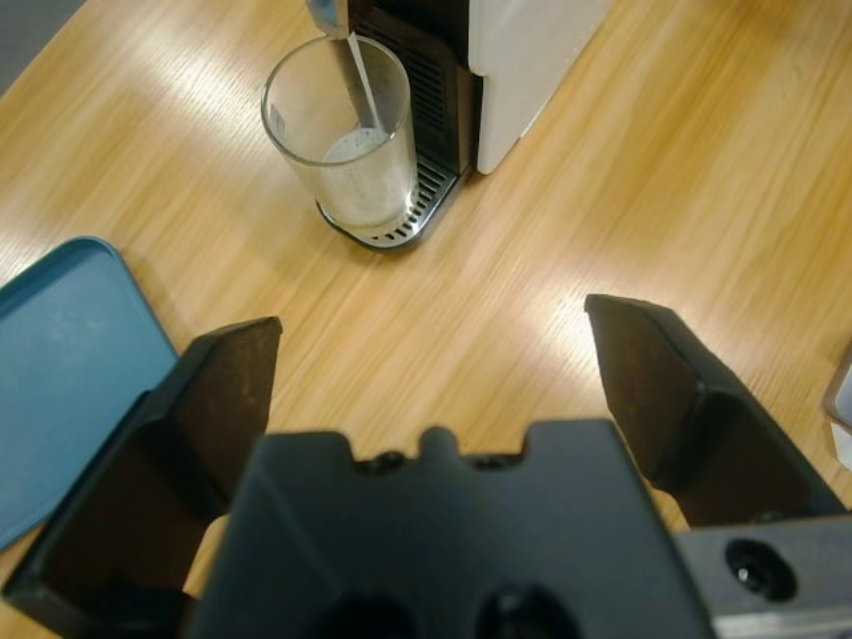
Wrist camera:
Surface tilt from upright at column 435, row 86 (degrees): 2
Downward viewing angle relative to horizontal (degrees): 76
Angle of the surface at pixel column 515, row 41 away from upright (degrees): 2
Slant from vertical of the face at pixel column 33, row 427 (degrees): 89
